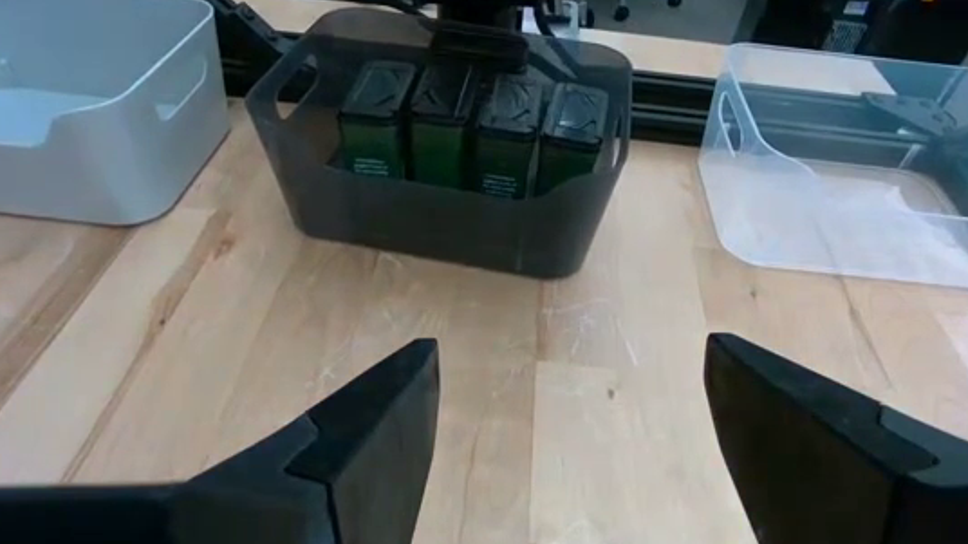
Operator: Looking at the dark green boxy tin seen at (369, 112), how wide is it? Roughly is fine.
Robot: 3cm
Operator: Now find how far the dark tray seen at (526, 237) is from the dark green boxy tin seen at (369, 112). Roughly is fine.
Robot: 10cm
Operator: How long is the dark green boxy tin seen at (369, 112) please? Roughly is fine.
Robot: 6cm
